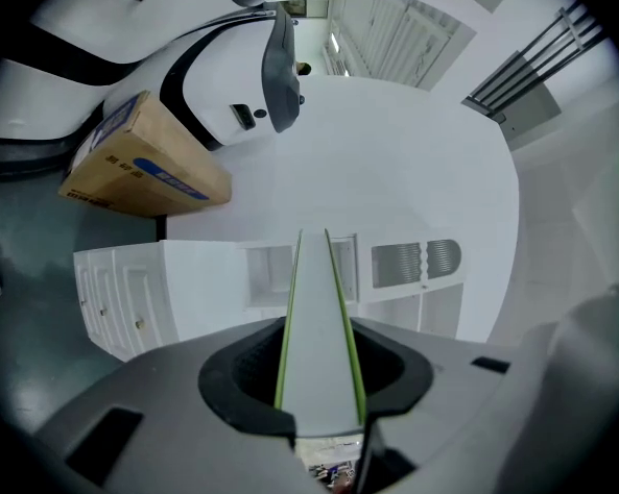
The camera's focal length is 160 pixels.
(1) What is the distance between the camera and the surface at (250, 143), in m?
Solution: ~0.885 m.
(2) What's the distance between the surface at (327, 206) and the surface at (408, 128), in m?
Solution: ~0.947 m.
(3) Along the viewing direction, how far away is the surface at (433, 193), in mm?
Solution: ~905 mm.
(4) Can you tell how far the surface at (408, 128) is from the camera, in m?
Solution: ~0.908 m.
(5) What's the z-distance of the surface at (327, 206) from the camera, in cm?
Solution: ~89.2 cm.
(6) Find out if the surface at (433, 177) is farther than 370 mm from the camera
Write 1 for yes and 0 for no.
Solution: 1
